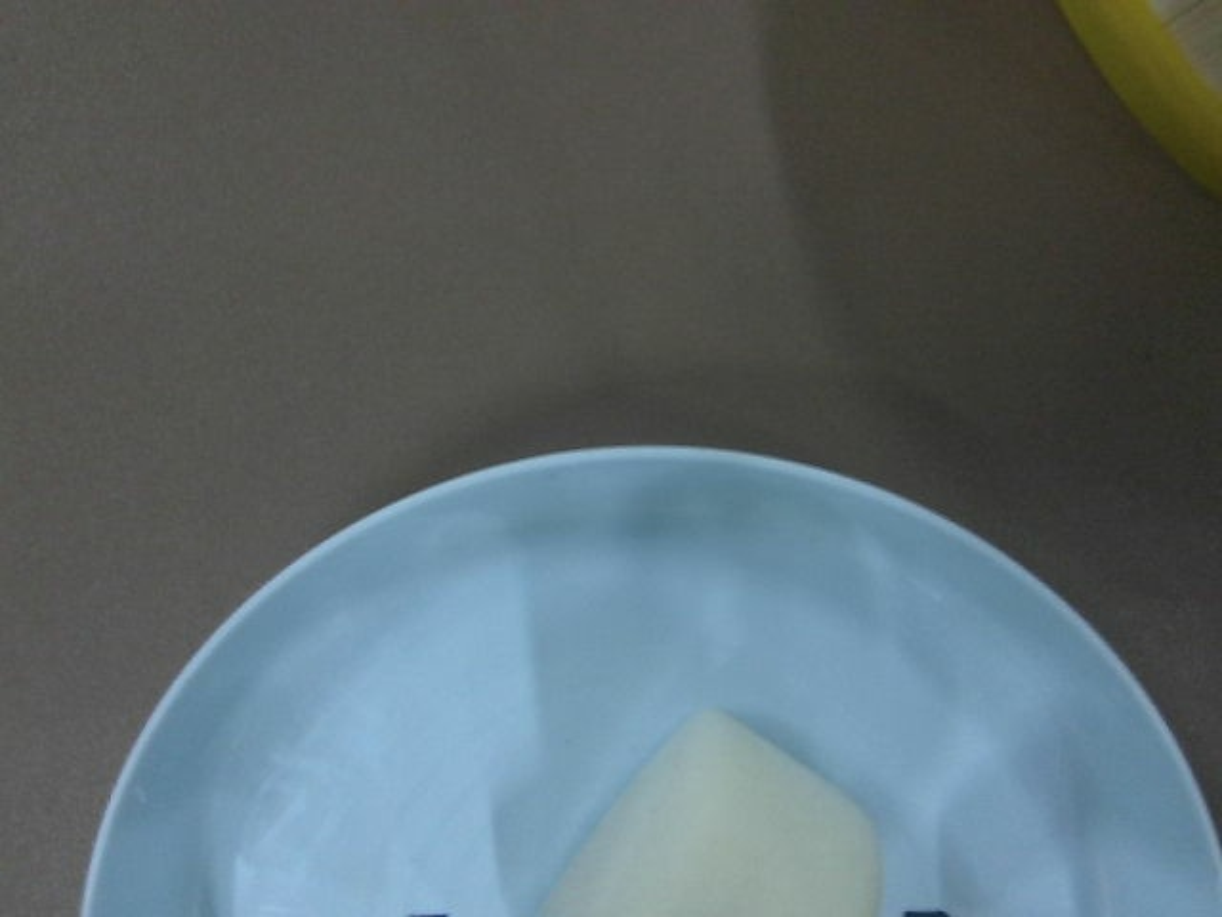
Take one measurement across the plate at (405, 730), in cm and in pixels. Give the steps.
True span ≈ 15.0 cm
Edge pixels: (178, 682), (1133, 682)
Span in the image = 1133 - 178 = 955 px
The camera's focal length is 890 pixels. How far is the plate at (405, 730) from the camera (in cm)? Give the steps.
Depth = focal length * true span / span in the image = 890 * 15.0 / 955 = 14.0 cm
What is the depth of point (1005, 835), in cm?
15.2
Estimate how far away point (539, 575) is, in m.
0.15
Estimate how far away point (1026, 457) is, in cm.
15.4
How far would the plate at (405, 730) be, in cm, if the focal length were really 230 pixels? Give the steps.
Depth = focal length * true span / span in the image = 230 * 15.0 / 955 = 3.6 cm
